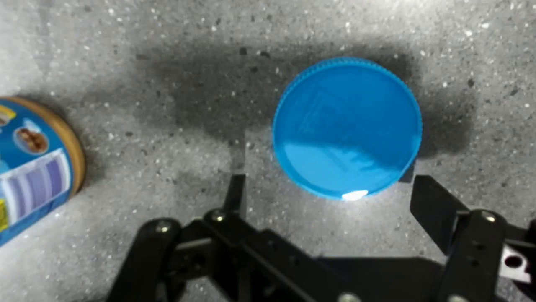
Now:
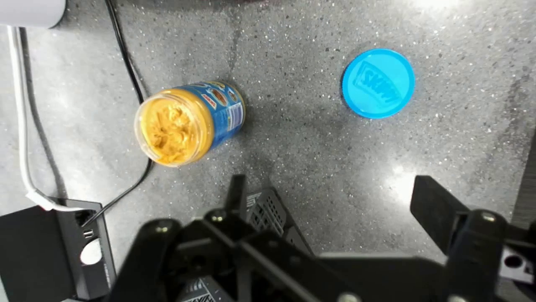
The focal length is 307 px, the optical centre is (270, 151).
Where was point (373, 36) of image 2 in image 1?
[339, 31]
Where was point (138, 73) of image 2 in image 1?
out of view
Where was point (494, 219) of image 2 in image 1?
on the gripper
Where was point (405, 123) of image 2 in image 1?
[388, 201]
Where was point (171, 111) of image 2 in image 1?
out of view
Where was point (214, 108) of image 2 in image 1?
out of view
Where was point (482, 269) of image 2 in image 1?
on the gripper
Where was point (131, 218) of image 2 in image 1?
out of view
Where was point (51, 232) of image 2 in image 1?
out of view
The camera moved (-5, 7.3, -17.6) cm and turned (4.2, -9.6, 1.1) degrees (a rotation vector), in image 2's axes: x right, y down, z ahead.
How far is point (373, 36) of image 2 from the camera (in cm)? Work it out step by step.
Match in image 1: (339, 31)
Lens distortion: small
Without the rotation = (339, 31) rotated by (-4.2, 9.6, -1.1) degrees = (391, 49)
Shift in x = 391 - 373 = 18 px
Pixels from centre = 391 - 270 = 121 px
Depth = (focal length * move right - pixels from centre * move ahead) / shift = (307 * (-5) - 121 * (-17.6)) / 18 = (-1535 - (-2129.6)) / 18 = 594.6 / 18 = 33.0 cm
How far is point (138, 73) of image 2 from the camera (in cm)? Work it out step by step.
Match in image 1: out of view, so can't triangulate
Estimated depth ≈ 40.8 cm
